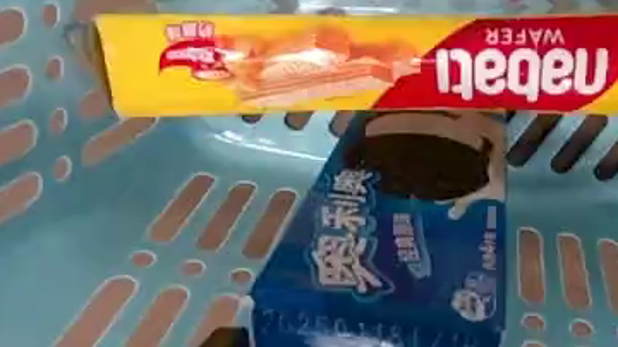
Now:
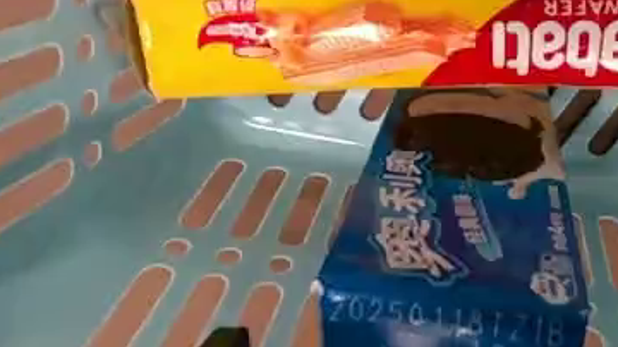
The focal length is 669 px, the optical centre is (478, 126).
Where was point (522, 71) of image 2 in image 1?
[467, 96]
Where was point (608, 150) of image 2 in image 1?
[570, 168]
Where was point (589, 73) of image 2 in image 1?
[531, 98]
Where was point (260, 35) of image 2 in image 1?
[217, 59]
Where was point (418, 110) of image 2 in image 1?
[374, 131]
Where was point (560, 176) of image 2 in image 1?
[501, 196]
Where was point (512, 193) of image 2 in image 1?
[451, 213]
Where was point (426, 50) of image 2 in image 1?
[373, 75]
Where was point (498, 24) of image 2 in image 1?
[442, 52]
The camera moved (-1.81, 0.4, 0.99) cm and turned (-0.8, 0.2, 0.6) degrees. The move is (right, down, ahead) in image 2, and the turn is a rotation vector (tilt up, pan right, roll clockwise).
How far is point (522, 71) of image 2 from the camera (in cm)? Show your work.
In image 1: (467, 96)
Lens distortion: small
Without the rotation = (467, 96) rotated by (0.8, -0.2, -0.6) degrees = (464, 87)
Disparity in x = 464 - 522 = -58 px
Pixels from centre = 464 - 478 = -14 px
Depth = (focal length * move right - pixels from centre * move ahead) / disparity = (669 * (-1.81) - (-14) * 0.99) / (-58) = (-1210.89 - (-13.86)) / (-58) = -1197.03 / (-58) = 20.6 cm
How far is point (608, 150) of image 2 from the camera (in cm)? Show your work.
In image 1: (570, 168)
Lens distortion: small
Without the rotation = (570, 168) rotated by (0.8, -0.2, -0.6) degrees = (568, 158)
Disparity in x = 568 - 608 = -40 px
Pixels from centre = 568 - 478 = 90 px
Depth = (focal length * move right - pixels from centre * move ahead) / disparity = (669 * (-1.81) - 90 * 0.99) / (-40) = (-1210.89 - 89.1) / (-40) = -1299.99 / (-40) = 32.5 cm
